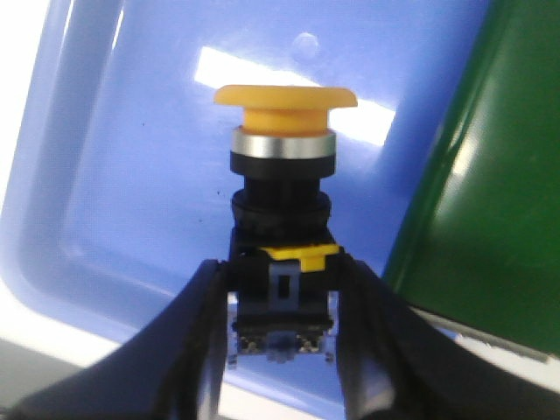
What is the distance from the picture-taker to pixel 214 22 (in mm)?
207

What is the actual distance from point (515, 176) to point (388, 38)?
0.084 metres

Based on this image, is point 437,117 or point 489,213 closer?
point 489,213

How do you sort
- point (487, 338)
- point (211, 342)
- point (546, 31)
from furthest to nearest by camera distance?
point (487, 338) → point (546, 31) → point (211, 342)

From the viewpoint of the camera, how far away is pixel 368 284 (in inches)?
4.07

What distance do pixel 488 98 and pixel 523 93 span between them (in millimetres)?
13

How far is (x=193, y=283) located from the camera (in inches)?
4.24

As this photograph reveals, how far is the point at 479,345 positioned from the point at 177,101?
0.645 ft

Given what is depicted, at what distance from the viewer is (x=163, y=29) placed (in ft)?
0.687

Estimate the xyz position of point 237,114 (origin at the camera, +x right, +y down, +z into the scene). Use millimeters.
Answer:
(-22, -38, 216)

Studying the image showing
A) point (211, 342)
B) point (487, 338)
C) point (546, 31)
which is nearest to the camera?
point (211, 342)

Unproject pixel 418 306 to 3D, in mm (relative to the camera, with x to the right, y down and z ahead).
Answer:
(62, 52, 194)

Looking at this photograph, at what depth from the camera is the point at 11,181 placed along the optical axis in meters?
0.202

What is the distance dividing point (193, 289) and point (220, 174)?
12.5 cm

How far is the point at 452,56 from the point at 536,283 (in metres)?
0.108

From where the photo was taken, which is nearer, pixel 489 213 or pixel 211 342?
pixel 211 342

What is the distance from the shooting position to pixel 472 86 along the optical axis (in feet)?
0.599

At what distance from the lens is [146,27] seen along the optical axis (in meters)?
0.210

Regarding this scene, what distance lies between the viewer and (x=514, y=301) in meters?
0.190

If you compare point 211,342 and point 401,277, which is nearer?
point 211,342

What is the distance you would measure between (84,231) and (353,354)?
0.179 m

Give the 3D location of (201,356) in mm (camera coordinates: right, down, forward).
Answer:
(-15, 32, 84)

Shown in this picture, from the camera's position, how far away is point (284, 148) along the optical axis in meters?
0.112
